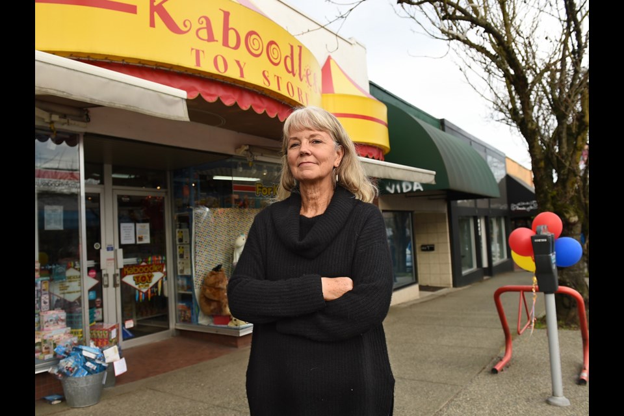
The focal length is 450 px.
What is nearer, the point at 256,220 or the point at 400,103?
the point at 256,220

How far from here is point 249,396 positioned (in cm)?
169

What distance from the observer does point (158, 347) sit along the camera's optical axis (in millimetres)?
5730

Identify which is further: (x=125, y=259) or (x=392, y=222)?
(x=392, y=222)

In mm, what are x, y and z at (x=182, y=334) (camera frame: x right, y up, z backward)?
(-1803, -1758, -6234)

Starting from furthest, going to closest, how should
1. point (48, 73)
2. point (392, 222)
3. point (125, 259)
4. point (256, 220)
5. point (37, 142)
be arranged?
point (392, 222) > point (125, 259) > point (37, 142) > point (48, 73) > point (256, 220)

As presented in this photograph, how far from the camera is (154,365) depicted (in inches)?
197

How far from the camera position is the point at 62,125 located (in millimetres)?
4188

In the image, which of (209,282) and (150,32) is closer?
(150,32)

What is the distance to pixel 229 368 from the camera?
4.83 m

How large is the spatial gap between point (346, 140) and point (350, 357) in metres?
0.85

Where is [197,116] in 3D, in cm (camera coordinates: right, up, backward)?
(-129, 104, -506)

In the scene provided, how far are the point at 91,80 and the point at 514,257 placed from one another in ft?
14.0

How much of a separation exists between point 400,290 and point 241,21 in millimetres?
7056

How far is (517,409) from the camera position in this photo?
3.55 meters

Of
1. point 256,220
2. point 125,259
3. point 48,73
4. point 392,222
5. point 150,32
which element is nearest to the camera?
point 256,220

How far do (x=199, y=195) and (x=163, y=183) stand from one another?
2.00 ft

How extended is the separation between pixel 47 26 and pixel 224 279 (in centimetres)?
358

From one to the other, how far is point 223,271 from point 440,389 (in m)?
3.17

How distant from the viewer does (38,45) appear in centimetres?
329

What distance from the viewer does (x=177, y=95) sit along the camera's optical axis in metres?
3.07

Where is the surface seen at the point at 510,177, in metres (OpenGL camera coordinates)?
(7.74, 1.20, -17.47)

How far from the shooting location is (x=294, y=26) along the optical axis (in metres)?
7.03
